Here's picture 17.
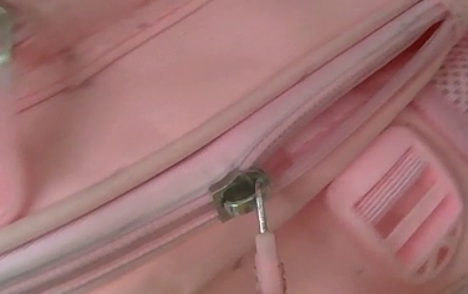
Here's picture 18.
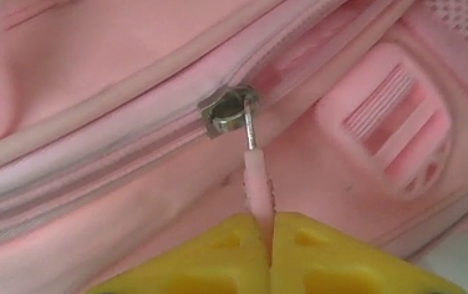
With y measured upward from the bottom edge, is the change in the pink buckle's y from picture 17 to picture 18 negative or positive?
positive
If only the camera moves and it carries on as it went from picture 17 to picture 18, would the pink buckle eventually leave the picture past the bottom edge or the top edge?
the top edge
